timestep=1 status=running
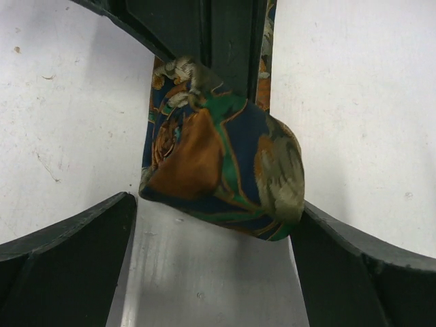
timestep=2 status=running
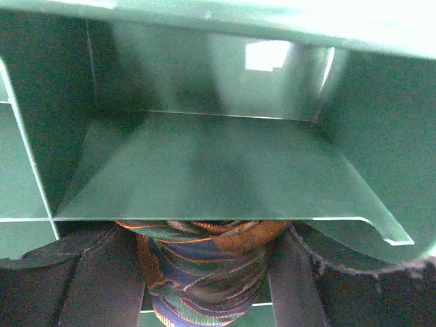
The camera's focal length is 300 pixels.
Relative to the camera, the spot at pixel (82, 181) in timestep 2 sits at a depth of 96mm.
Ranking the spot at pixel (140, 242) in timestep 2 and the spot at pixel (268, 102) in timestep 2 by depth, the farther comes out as the spot at pixel (268, 102) in timestep 2.
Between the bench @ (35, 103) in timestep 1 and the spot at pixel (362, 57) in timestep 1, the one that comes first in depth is the bench @ (35, 103) in timestep 1.
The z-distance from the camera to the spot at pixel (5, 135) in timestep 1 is 162mm.
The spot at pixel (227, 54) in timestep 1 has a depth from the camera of 125mm.
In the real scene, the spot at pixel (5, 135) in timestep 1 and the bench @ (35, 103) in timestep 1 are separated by 24mm, point to point.
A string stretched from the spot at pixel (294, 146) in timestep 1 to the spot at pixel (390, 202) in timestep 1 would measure 91mm.
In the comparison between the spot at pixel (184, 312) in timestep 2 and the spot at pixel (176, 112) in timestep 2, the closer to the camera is the spot at pixel (184, 312) in timestep 2.
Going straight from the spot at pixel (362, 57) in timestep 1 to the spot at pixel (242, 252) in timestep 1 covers 156mm.
